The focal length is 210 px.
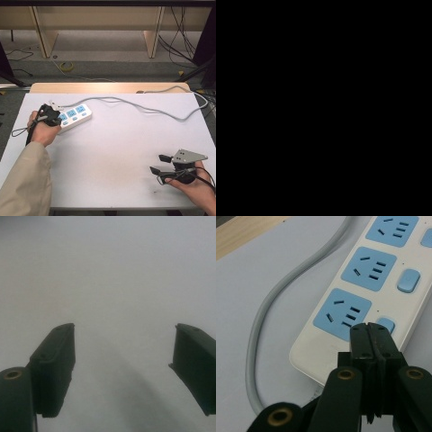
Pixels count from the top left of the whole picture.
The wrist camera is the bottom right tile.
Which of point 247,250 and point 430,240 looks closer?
point 430,240

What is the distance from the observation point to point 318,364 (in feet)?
0.473

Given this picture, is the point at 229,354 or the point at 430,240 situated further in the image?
the point at 229,354

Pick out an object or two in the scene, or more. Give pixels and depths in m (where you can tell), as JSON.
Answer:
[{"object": "cable", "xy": [265, 306]}, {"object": "strip", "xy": [415, 286], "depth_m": 0.140}]

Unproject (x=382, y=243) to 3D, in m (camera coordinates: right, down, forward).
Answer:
(0.047, -0.065, 0.163)

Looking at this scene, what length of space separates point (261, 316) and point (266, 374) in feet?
0.186

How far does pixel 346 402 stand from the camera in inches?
2.31

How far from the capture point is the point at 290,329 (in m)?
0.198

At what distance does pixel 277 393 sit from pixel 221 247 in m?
0.245

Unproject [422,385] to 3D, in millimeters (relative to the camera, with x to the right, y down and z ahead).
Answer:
(31, 20, 63)

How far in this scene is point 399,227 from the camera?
6.46 inches

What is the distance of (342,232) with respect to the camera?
21.1cm

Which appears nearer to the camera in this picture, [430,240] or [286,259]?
[430,240]

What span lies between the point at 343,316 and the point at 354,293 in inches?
0.78

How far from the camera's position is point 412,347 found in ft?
0.504

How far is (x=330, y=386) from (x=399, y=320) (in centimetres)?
8.7

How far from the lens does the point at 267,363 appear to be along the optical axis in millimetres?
193

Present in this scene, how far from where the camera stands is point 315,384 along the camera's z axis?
0.558ft
